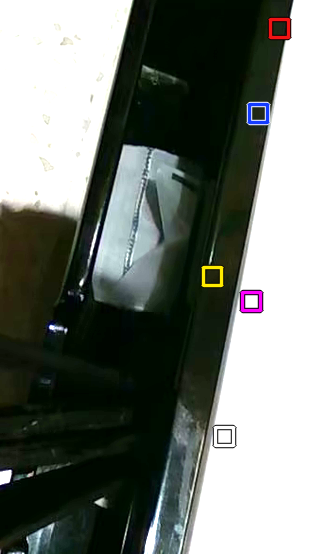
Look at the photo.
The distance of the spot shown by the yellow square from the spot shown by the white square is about 0.027 m.
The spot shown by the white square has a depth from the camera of 0.102 m.
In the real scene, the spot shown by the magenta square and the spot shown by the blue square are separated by 0.034 m, point to point.
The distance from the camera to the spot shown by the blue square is 0.116 m.
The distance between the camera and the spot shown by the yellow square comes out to 0.107 m.
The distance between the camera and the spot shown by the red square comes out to 0.120 m.
